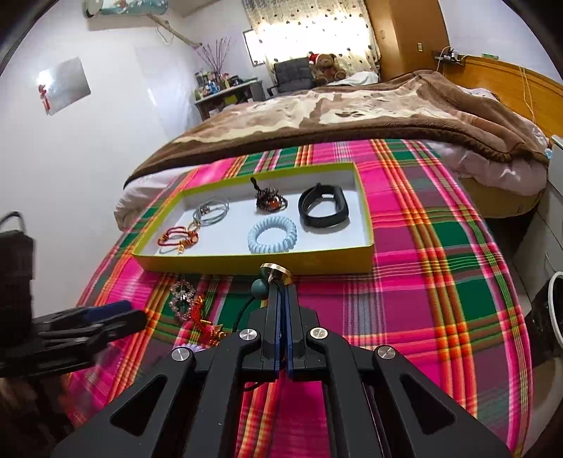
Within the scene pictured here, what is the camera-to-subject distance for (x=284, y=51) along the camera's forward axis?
185.5cm

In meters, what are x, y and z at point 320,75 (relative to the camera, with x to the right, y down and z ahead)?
(0.438, -1.749, 1.857)

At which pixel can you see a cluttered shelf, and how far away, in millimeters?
(225, 88), 2123 millimeters

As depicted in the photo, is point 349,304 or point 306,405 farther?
point 349,304

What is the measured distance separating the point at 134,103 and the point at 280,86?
1577 mm

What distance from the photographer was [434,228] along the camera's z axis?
18.2cm

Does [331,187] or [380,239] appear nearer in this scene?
[380,239]

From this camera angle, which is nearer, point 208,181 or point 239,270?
point 239,270

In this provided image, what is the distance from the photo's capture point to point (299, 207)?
0.24m

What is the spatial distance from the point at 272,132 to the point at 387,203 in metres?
0.44

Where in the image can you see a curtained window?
(310,28)

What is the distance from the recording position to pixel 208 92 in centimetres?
204.9

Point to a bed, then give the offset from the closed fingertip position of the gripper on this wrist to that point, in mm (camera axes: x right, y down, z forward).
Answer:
[351,112], offset (314, -580, 671)

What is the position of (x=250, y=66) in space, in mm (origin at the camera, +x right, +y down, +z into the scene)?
(-362, -2075, 2019)

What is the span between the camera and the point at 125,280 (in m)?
0.25

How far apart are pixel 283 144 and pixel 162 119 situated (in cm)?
176.8

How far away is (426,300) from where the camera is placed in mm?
137

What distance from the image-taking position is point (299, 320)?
0.285ft

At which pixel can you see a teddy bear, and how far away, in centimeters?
(326,68), 181.6 centimeters

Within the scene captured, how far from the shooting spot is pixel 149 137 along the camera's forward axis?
1.48m

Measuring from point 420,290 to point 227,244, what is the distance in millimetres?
204
